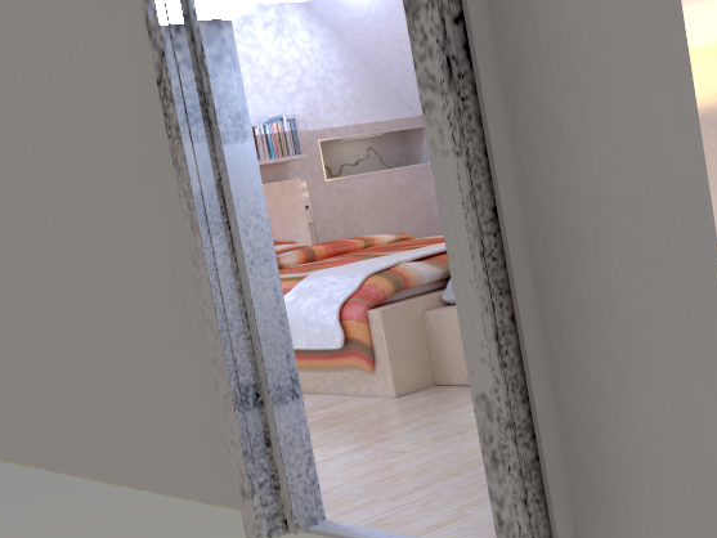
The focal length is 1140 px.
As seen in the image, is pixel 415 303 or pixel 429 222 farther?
pixel 429 222

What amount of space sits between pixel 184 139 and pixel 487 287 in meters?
1.00

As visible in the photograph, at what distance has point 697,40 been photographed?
6603 millimetres

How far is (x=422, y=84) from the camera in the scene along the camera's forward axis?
211 centimetres

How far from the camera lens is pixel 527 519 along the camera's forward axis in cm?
221

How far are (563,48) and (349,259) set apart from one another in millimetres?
3669

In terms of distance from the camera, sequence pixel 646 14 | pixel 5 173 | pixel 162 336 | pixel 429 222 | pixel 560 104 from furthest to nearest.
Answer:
pixel 429 222 → pixel 5 173 → pixel 162 336 → pixel 560 104 → pixel 646 14

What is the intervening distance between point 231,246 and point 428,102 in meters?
0.93

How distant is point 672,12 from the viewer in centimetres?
186

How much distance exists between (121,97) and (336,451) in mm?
1325

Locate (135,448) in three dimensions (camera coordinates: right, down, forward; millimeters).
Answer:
(-734, 593, 3779)

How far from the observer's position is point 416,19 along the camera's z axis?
2090mm

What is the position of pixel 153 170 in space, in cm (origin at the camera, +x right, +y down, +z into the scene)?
(-59, -28, 333)

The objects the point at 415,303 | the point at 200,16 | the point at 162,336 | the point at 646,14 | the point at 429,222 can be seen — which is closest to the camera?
the point at 646,14

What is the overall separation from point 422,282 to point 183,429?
1557 mm

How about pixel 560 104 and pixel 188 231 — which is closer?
pixel 560 104

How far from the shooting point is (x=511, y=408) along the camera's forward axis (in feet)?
7.24

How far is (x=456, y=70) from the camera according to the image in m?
2.17

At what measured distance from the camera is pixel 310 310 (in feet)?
15.7

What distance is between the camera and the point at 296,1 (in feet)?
26.4

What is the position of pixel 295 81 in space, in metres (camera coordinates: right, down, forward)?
(-0.44, -1.30, 8.01)

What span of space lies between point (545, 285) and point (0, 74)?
2.57 meters
